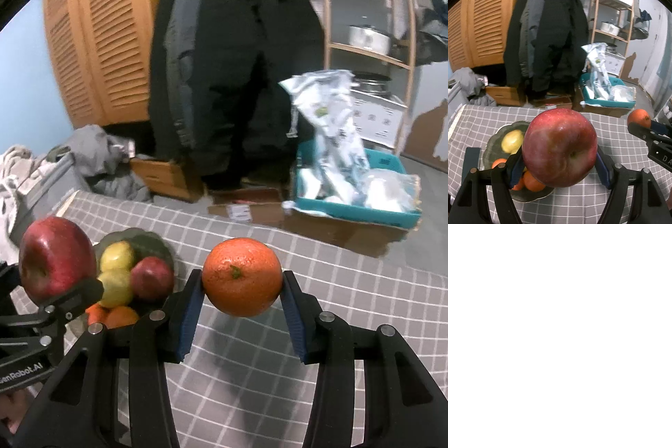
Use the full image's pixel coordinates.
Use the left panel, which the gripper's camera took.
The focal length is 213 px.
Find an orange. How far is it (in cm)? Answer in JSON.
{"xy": [243, 275], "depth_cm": 9.7}
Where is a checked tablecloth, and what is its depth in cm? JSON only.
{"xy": [354, 303], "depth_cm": 29.0}
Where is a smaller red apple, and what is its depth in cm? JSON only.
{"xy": [152, 277], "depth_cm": 28.1}
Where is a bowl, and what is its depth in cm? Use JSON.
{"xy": [161, 245], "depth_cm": 34.6}
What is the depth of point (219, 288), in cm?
9.8
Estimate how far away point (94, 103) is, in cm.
67.3
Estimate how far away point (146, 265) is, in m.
0.29
